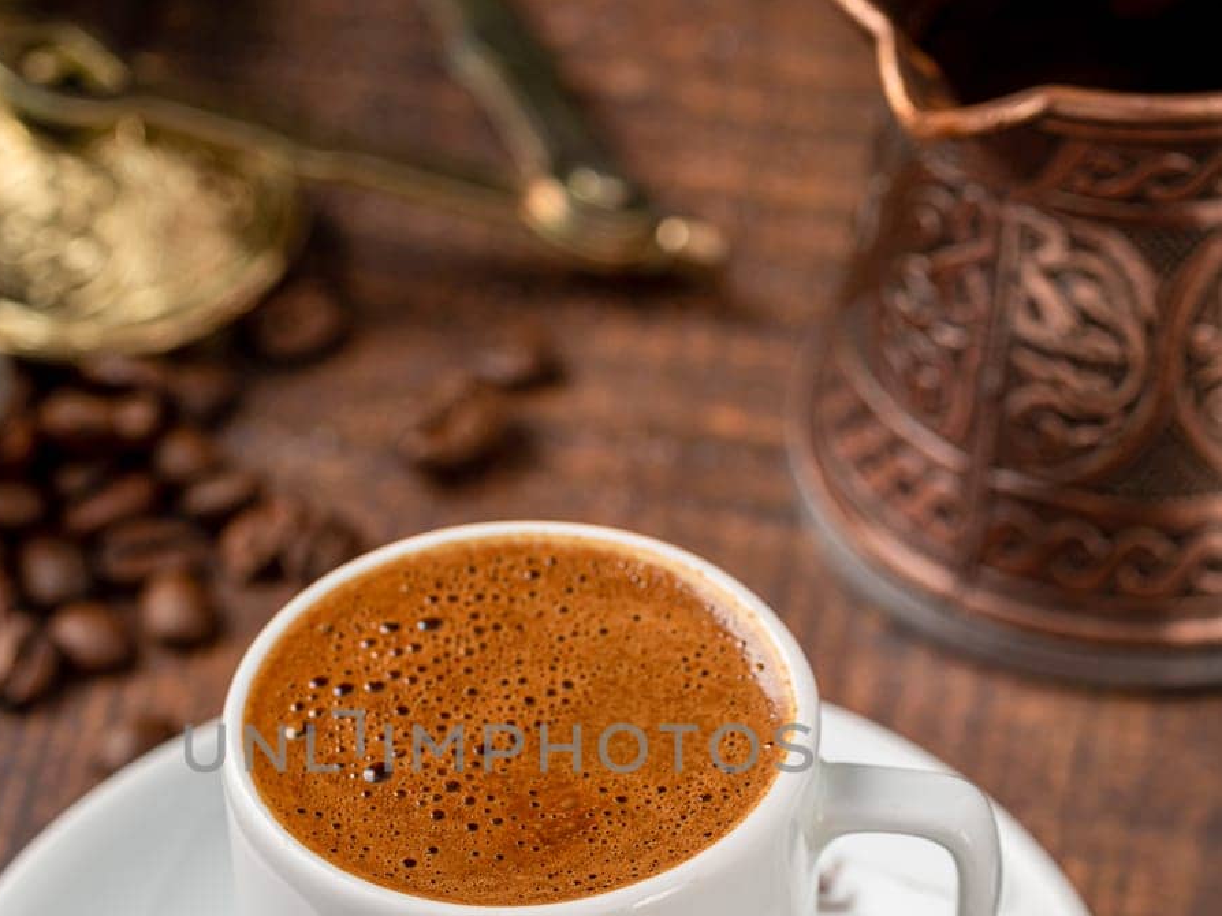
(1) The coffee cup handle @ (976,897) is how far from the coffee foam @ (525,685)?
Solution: Between the coffee foam @ (525,685) and the coffee cup handle @ (976,897), the distance is 0.048 meters.
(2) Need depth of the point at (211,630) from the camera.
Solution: The point at (211,630) has a depth from the camera of 0.488 meters.
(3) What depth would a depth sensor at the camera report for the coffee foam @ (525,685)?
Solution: In camera coordinates, the coffee foam @ (525,685) has a depth of 0.372 meters.
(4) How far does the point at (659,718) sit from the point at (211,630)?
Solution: The segment joining the point at (211,630) and the point at (659,718) has a length of 0.130 meters.
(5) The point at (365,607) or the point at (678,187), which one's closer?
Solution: The nearer to the camera, of the point at (678,187) and the point at (365,607), is the point at (365,607).
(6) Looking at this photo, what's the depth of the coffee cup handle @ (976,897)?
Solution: The camera sees the coffee cup handle @ (976,897) at a depth of 0.373 meters.
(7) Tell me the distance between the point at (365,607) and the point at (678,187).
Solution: distance from the point at (365,607) to the point at (678,187) is roughly 0.187 meters
